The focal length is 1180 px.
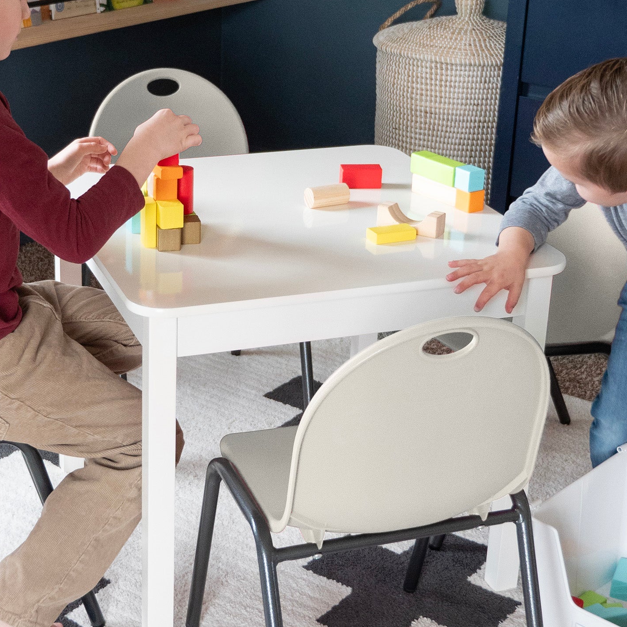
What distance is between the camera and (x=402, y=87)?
3.27 meters

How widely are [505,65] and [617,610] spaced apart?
1.45 m

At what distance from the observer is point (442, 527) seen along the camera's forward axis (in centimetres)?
156

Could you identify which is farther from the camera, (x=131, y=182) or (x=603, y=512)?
(x=603, y=512)

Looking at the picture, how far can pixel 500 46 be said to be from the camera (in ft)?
10.5

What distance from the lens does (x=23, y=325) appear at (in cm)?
167

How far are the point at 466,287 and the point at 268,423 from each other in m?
0.94

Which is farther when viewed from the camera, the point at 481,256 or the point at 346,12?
the point at 346,12

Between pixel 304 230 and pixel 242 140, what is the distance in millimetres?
860

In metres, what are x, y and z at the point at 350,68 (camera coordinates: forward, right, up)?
(3.79, 0.12, 0.78)

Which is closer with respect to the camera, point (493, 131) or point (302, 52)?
point (493, 131)

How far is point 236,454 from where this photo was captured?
1677 millimetres

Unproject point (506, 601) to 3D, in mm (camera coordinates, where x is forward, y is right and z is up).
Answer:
(1985, 324, -485)

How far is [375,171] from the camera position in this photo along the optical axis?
2.04 metres

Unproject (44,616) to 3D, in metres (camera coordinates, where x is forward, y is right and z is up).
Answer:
(1.73, -0.40, -0.45)

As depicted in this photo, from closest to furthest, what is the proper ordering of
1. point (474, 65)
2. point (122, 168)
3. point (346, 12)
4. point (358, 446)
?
point (358, 446) < point (122, 168) < point (474, 65) < point (346, 12)

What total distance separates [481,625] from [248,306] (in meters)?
0.72

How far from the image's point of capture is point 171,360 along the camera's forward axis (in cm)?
159

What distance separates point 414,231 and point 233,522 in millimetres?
695

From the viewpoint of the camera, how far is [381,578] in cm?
203

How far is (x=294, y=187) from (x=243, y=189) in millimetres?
90

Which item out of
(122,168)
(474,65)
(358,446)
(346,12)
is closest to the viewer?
(358,446)

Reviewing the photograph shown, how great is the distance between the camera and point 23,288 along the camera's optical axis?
5.90 ft
